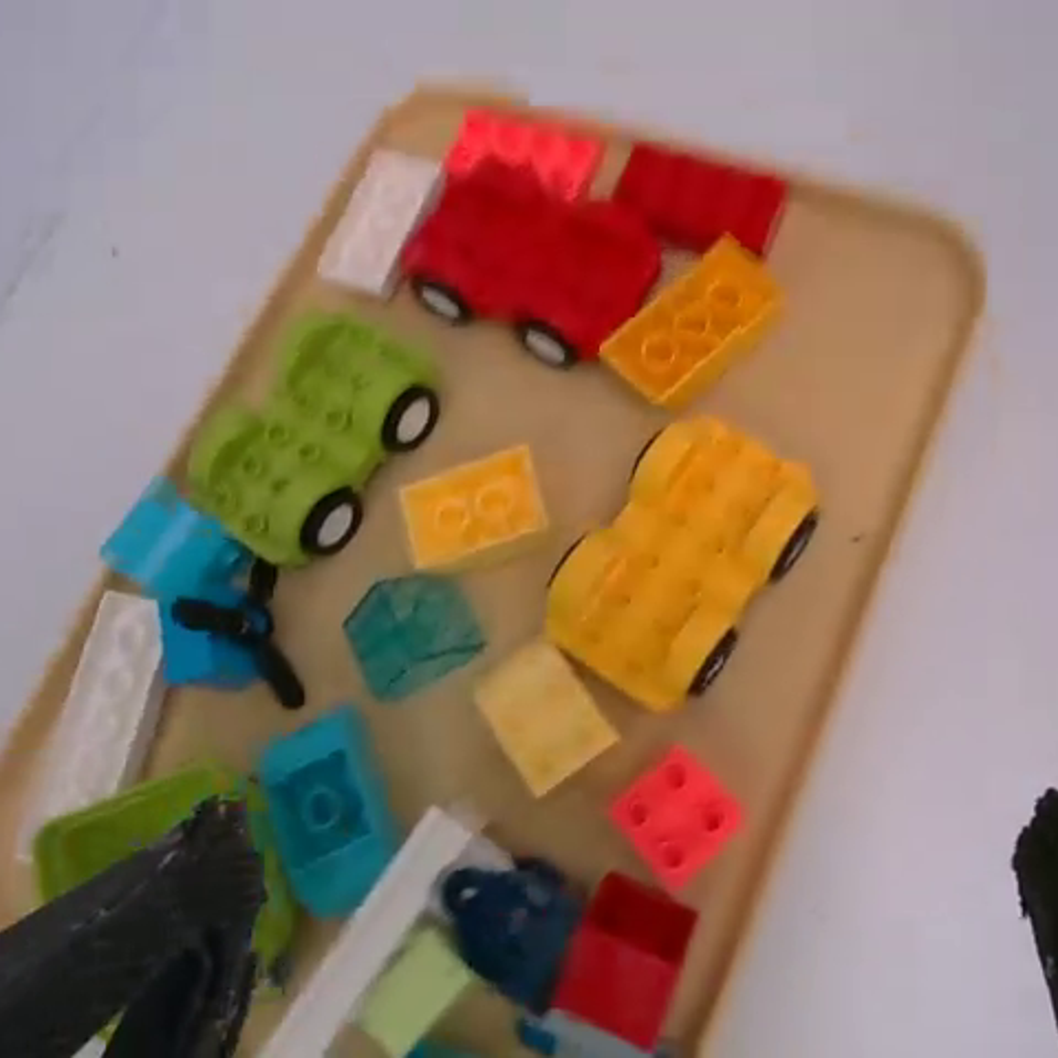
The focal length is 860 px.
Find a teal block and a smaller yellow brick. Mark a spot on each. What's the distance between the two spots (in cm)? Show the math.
Teal block: at (411, 629), depth ≈ 29.2 cm
Smaller yellow brick: at (538, 706), depth ≈ 28.4 cm
Difference in the image plane ≈ 5.1 cm
Depth difference = 29.2 - 28.4 = 0.8 cm
Total distance = sqrt(difference in the image plane^2 + depth difference^2) = sqrt(5.1^2 + 0.8^2) = 5.2 cm
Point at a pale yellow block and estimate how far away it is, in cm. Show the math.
Location: (426, 979)
Opposite edges: (389, 969), (439, 1015)
Size in pixels = sqrt((439 - 389)^2 + (1015 - 969)^2) = 68 px
Physical size ≈ 2.0 cm
Distance from the camera = focal length * physical size / size in pixels = 860 * 2.0 / 68 = 25.3 cm
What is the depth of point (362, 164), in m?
0.38
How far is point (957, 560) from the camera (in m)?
0.29
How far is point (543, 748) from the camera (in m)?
0.28
